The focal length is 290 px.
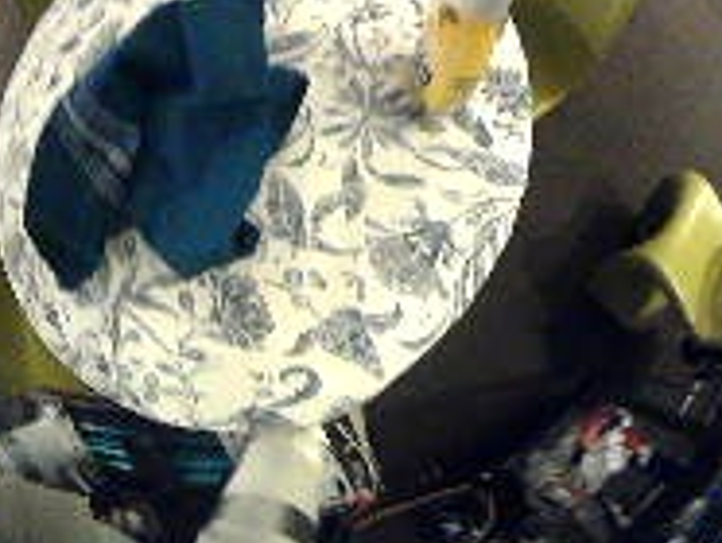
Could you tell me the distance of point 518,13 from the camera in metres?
0.442

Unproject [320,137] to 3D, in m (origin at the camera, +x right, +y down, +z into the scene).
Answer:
(-0.044, -0.138, 0.282)

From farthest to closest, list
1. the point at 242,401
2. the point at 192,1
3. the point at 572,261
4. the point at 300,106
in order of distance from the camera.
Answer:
the point at 572,261 → the point at 242,401 → the point at 300,106 → the point at 192,1

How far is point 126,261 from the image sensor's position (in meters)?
0.291

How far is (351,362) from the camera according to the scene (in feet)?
1.007

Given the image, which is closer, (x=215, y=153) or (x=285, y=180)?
(x=215, y=153)

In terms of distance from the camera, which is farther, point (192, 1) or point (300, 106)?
point (300, 106)

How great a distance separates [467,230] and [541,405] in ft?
4.350

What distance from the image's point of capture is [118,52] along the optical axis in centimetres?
14.9

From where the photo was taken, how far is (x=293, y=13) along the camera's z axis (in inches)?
10.28

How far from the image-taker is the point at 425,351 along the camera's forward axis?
12.13 inches

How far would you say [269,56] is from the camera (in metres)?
0.268

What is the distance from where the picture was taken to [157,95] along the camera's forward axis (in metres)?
0.196

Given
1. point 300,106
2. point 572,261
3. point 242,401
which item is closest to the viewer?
point 300,106

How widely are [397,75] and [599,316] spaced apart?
146.9 centimetres

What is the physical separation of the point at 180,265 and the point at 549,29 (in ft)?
2.686

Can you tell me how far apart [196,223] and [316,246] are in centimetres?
11.9

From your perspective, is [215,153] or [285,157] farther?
[285,157]

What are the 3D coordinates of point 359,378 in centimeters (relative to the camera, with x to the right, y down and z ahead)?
(-0.2, 11.1, 30.9)

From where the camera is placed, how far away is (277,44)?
0.267 m

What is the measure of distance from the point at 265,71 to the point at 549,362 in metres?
1.465

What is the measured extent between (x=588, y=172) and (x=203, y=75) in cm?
151.1

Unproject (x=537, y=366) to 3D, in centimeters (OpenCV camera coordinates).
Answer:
(74.2, 46.1, 118.6)
